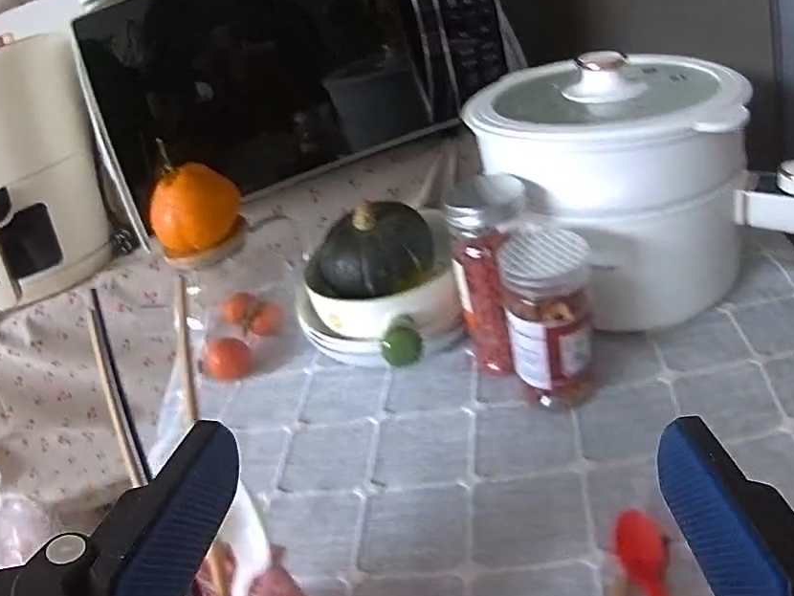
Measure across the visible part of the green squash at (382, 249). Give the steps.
Real size ≈ 9.9 cm
Edge pixels: (318, 252), (435, 247)
Size in the image = √((435 - 318)² + (252 - 247)²) = 117 px
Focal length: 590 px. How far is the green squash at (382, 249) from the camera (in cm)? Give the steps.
Distance = focal length · real size / size in the image = 590 · 9.9 / 117 = 49.9 cm
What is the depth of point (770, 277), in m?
0.470
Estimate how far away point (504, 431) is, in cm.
39.9
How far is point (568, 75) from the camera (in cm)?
51.6
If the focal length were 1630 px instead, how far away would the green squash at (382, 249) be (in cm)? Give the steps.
Distance = focal length · real size / size in the image = 1630 · 9.9 / 117 = 137.9 cm
